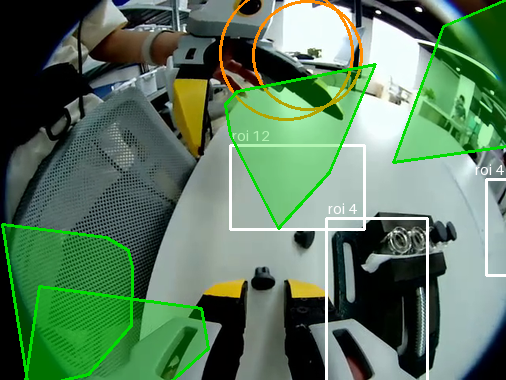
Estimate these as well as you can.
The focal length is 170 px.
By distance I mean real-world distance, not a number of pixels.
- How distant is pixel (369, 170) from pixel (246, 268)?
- 21.7 centimetres
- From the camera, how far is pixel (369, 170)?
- 21.0 centimetres
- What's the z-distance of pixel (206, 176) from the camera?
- 21.1 centimetres
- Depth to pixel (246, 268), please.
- 13.9 centimetres
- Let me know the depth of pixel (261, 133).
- 27.1 centimetres
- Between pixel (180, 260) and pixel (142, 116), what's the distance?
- 18.6 centimetres
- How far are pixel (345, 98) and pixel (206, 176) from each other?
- 52.1 centimetres
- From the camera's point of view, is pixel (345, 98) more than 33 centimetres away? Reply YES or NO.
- YES
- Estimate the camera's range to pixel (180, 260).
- 14.3 centimetres
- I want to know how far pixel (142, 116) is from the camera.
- 15.9 centimetres
